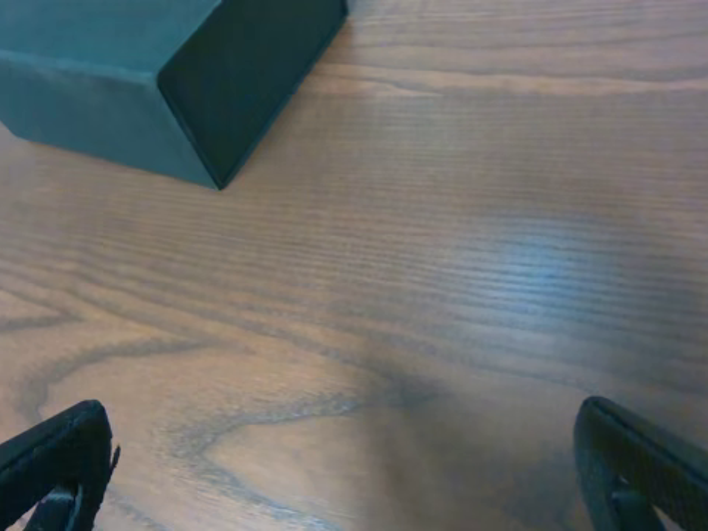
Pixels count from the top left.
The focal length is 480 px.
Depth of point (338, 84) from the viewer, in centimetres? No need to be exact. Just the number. 31
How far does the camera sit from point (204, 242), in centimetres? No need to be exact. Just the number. 26
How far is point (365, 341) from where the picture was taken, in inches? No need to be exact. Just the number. 8
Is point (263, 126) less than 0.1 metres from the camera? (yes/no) no
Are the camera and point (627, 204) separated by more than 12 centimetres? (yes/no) yes
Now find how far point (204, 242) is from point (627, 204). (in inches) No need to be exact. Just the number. 8
